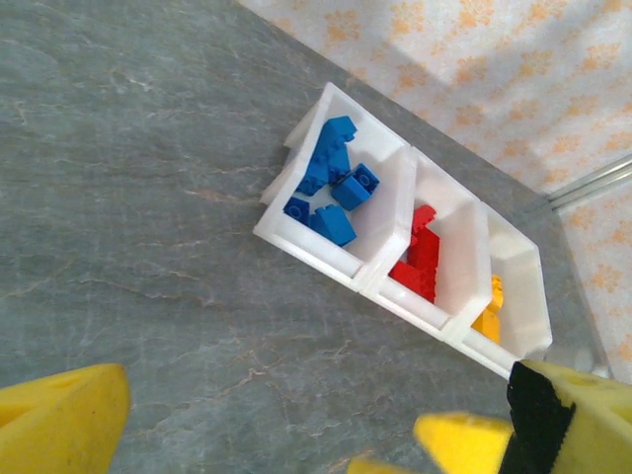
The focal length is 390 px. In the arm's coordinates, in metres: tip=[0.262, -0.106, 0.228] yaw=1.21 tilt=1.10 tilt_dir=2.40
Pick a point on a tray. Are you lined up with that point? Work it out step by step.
Tray: pixel (316, 252)
Where the gripper would land if lowered vertically: (121, 431)
Gap right in the picture: about 0.125 m
Gap up in the picture: about 0.152 m
Picture right, in the arm's axes = (cos(yaw), sin(yaw)) = (cos(1.21), sin(1.21)) = (0.353, 0.936)
Picture up, in the arm's axes = (-sin(yaw), cos(yaw)) = (-0.936, 0.353)
Move = gap right * picture right + gap up * picture up = 0.125 * (0.353, 0.936) + 0.152 * (-0.936, 0.353) = (-0.098, 0.171) m
New position = tip + move = (0.262, -0.106) + (-0.098, 0.171) = (0.164, 0.065) m
Length of the move = sqrt((-0.098)^2 + 0.171^2) = 0.197 m
Lined up (within 0.02 m)? 0.197 >= 0.02, so no
